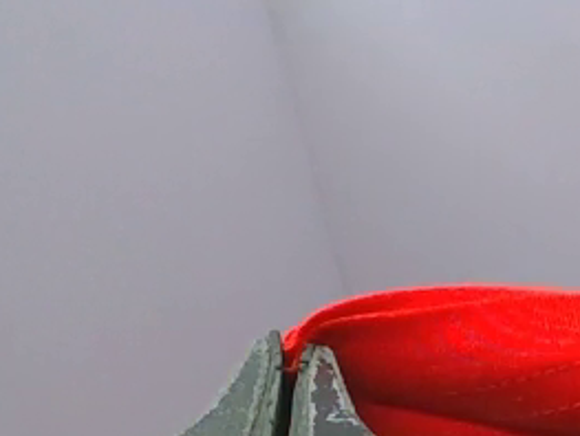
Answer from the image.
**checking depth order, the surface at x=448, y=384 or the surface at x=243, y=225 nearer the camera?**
the surface at x=448, y=384

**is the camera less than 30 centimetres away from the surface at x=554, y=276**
no

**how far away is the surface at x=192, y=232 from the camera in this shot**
~61.1 centimetres

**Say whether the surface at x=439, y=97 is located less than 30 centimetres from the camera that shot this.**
no

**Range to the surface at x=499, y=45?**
~65.6 centimetres

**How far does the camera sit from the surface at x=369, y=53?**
~70.3 centimetres

